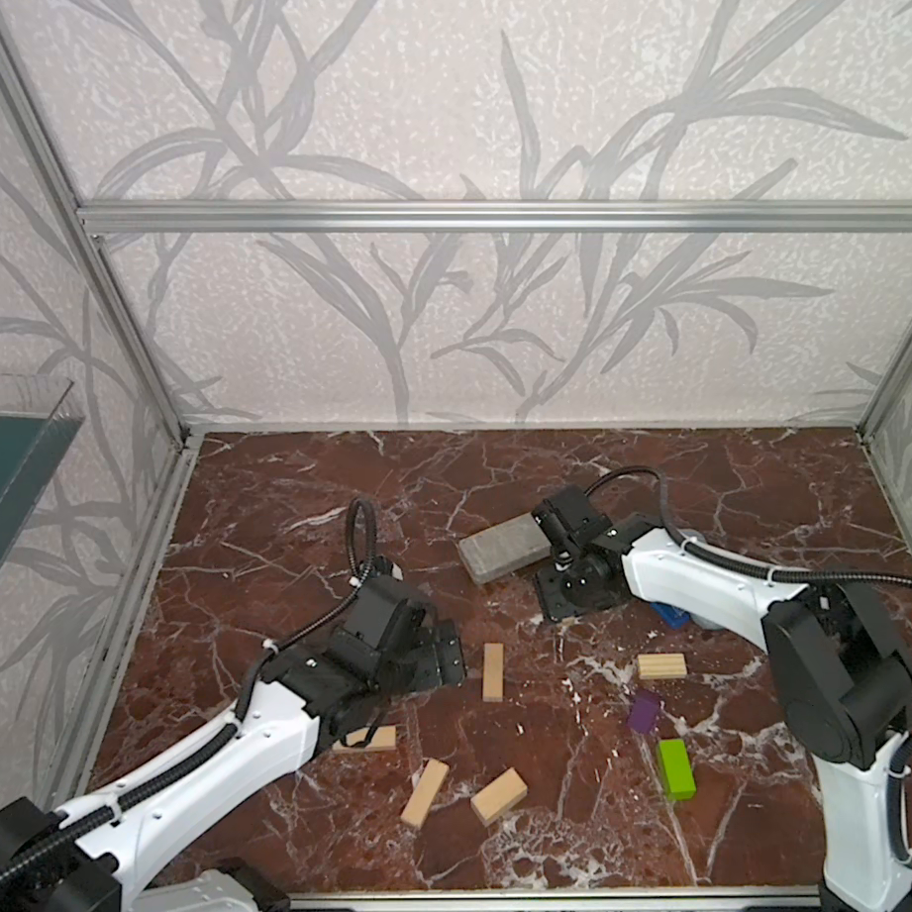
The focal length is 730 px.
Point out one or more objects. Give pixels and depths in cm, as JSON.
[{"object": "wood block", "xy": [652, 664], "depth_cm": 95.8}, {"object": "wood block upright", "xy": [495, 683], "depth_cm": 94.0}, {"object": "wood block bottom slanted", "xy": [436, 771], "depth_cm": 86.7}, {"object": "purple block", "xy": [645, 713], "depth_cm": 91.6}, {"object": "green block", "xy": [677, 771], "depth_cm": 84.8}, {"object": "grey stone brick", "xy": [521, 541], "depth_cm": 105.4}]
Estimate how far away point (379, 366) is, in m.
1.19
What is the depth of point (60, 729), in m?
0.96
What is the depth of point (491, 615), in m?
1.01
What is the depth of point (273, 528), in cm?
111.0
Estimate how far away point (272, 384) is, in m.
1.22
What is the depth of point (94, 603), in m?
1.04
